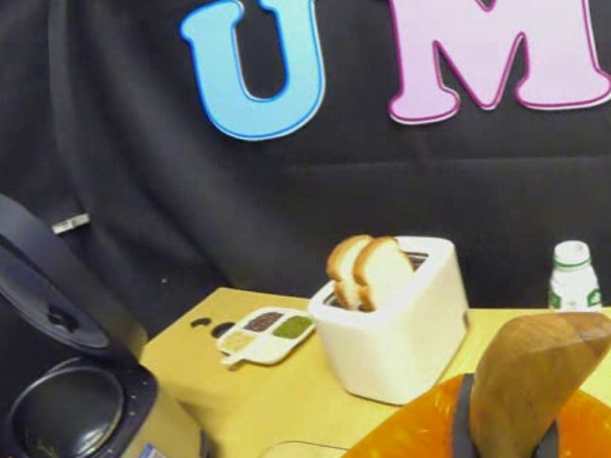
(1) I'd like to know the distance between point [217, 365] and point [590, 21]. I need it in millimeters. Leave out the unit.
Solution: 853
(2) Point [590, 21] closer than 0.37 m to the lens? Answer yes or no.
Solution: No.
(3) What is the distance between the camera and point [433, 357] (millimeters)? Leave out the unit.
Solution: 547
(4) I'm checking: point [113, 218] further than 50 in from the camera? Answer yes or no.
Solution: No.
